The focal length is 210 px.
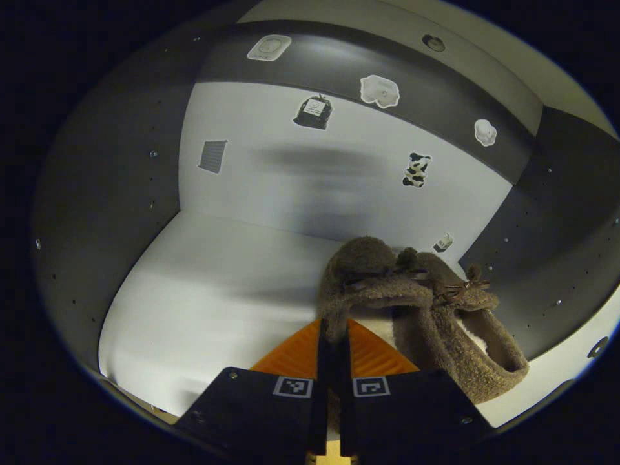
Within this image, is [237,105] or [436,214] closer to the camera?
[237,105]

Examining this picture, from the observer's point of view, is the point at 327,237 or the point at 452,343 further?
the point at 327,237

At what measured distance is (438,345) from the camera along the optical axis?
0.328 ft

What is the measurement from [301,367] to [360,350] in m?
0.034

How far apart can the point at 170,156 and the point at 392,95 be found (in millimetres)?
248

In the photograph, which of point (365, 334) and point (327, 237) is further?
point (327, 237)

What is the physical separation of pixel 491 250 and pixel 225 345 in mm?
389

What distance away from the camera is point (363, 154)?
204 millimetres

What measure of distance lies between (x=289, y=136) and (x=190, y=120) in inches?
4.80

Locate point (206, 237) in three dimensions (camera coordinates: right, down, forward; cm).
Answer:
(-12.4, 0.6, 22.6)

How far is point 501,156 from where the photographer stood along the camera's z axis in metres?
0.179

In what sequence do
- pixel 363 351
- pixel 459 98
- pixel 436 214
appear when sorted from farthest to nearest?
1. pixel 436 214
2. pixel 459 98
3. pixel 363 351

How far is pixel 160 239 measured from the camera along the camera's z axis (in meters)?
0.192

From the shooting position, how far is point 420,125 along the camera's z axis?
175 millimetres

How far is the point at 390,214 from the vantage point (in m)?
0.254

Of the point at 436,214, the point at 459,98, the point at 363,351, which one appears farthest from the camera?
the point at 436,214

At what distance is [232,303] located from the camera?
174mm

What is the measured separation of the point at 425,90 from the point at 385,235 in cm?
22.5

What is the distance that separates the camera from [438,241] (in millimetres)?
286

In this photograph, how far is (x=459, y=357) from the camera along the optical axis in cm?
9.4

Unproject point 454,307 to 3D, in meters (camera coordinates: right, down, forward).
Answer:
(0.117, 0.071, 0.130)

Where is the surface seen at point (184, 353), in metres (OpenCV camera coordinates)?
(-0.108, 0.109, 0.117)

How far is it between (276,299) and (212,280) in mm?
68
